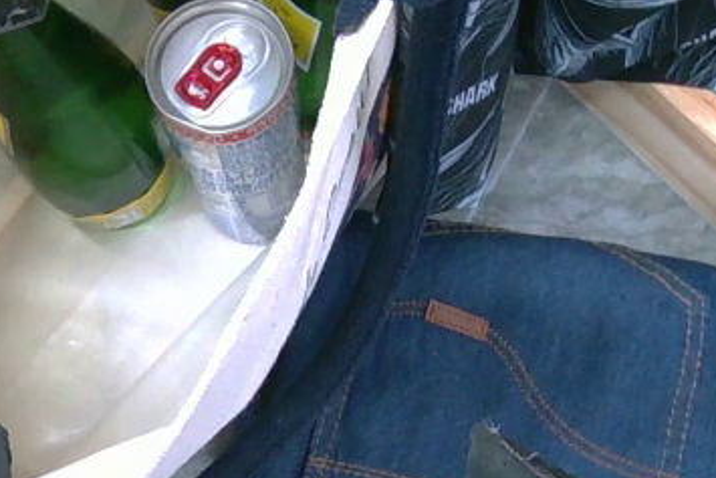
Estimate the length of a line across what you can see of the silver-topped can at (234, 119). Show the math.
Physical span ≈ 4.6 cm
Edges: (176, 146), (294, 92)
Apparent span = √((294 − 176)² + (146 − 92)²) = 130 px
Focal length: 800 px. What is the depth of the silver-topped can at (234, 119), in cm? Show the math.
Depth = focal length × physical span ÷ apparent span = 800 × 4.6 ÷ 130 = 28.3 cm
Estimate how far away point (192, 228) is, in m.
0.400
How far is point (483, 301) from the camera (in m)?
0.353
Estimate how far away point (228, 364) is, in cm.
15.3
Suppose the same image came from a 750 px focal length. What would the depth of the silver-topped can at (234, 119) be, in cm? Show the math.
Depth = focal length × physical span ÷ apparent span = 750 × 4.6 ÷ 130 = 26.5 cm
